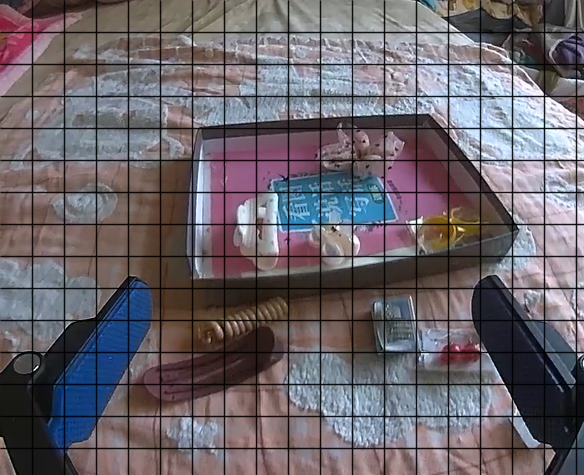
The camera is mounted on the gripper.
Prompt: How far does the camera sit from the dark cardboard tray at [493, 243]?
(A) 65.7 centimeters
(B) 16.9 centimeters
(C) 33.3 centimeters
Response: C

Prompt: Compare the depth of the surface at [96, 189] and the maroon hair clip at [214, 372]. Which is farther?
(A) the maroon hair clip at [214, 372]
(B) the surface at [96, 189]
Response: B

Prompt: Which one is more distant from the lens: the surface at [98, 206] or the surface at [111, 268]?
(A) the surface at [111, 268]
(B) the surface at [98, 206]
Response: B

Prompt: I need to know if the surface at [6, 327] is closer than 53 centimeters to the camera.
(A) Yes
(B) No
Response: A

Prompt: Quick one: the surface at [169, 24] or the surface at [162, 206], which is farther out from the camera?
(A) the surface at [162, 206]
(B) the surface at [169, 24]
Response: B

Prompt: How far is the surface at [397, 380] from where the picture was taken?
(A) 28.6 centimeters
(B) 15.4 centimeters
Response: A

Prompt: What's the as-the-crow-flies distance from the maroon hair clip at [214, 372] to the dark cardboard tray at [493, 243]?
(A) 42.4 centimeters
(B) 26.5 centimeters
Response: B

